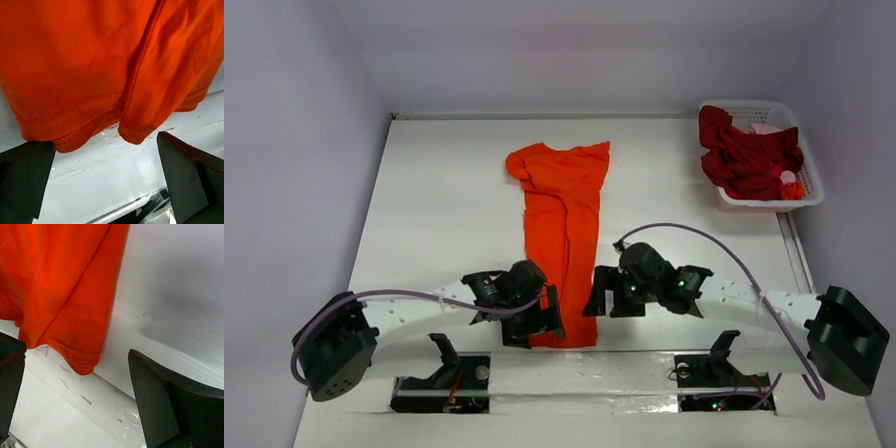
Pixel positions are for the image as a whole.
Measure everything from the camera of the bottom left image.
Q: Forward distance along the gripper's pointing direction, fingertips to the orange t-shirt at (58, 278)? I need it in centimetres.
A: 5.8
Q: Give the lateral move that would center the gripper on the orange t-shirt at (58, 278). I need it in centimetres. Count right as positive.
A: -1.6
